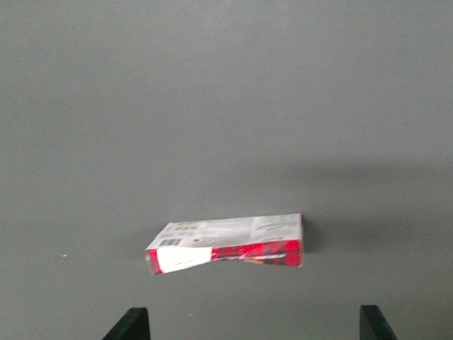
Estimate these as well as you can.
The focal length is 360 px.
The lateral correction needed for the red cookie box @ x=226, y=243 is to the left.
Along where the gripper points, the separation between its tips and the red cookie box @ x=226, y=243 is 32 centimeters.
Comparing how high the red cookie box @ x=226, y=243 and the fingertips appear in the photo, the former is higher.
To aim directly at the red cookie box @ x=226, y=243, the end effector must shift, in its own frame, down.
